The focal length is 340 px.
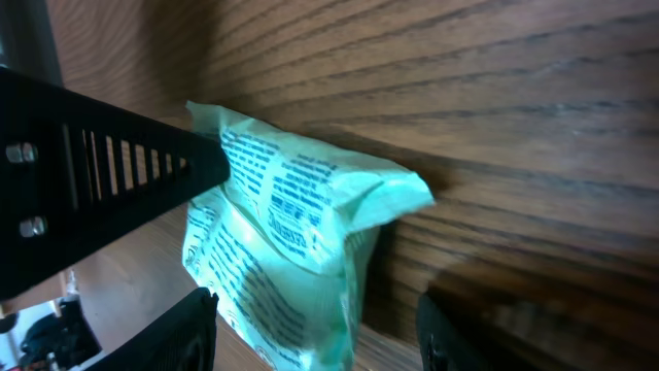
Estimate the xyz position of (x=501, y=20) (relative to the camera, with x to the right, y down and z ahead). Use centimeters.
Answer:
(3.7, -3.5, 7.0)

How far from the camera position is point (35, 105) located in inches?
3.63

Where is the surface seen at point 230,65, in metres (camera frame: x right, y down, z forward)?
(-0.042, -0.051, 0.144)

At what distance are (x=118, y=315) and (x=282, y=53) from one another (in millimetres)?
448

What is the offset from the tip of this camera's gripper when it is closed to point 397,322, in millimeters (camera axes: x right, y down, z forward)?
(23, 9, 12)

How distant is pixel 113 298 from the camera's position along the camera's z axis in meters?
0.422

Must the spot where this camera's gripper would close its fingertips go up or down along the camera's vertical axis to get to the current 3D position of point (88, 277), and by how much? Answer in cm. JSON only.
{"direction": "down", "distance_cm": 11.9}

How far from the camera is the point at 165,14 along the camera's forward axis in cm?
17.7

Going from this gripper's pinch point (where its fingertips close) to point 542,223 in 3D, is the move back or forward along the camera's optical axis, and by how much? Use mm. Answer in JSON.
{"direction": "back", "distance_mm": 22}

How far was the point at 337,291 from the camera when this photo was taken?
8.6 centimetres

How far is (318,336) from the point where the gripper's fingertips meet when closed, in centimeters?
0.8

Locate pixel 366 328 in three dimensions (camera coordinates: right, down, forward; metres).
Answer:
(0.014, 0.051, 0.117)

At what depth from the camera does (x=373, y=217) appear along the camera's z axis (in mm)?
81

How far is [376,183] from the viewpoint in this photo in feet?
0.258

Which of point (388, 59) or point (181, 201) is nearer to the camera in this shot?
point (388, 59)

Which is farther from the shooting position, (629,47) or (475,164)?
(475,164)

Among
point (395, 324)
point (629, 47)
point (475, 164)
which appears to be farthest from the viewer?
point (395, 324)

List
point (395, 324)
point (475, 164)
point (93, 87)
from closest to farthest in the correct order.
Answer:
1. point (475, 164)
2. point (395, 324)
3. point (93, 87)

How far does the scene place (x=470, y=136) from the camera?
8.0 cm

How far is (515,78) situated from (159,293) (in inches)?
11.87

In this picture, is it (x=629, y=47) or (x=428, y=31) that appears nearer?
(x=629, y=47)

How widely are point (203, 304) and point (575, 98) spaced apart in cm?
9.9

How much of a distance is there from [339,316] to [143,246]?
25.7 cm

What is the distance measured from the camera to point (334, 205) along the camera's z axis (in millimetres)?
81

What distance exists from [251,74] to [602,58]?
0.111m

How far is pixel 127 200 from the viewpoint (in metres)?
0.114
